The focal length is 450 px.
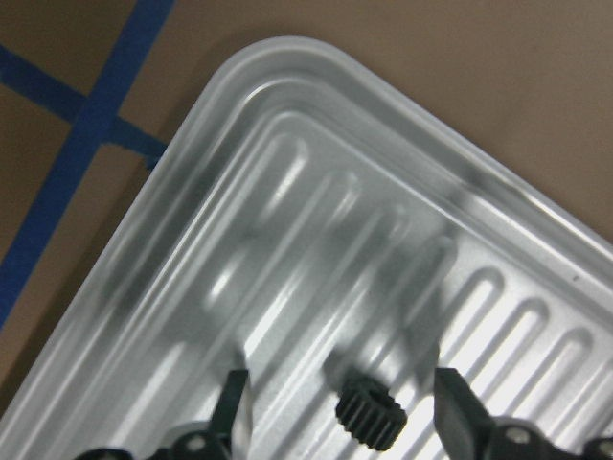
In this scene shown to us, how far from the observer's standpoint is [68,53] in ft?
0.450

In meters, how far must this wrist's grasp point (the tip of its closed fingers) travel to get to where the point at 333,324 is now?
0.026

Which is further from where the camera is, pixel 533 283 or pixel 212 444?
pixel 533 283

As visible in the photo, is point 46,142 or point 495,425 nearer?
point 495,425

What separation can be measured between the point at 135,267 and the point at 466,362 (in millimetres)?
119

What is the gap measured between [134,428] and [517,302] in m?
0.141

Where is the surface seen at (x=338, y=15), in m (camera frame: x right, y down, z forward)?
(0.009, -0.067, 0.140)

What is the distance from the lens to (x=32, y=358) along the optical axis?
5.99 inches

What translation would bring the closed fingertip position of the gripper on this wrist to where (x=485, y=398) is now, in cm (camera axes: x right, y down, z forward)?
(5.2, 0.3, 0.0)

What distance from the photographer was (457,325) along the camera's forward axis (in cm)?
15.6

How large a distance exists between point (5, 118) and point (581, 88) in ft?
0.612

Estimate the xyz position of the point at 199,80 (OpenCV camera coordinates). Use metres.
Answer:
(-0.034, -0.047, 0.140)

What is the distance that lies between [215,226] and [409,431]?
0.084 meters

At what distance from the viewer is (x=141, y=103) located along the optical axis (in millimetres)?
140

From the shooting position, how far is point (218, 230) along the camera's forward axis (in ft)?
0.481

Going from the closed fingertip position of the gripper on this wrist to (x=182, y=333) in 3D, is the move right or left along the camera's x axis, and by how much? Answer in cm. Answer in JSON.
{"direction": "left", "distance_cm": 5.5}

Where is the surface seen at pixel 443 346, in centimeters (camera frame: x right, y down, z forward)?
(4.8, 4.1, 15.7)

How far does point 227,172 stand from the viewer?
0.144 m

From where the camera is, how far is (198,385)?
15.4cm

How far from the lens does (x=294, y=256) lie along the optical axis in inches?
5.88

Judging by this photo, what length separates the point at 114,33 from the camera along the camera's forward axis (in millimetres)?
137

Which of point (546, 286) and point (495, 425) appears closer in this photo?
point (495, 425)

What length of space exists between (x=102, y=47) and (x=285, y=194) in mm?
72
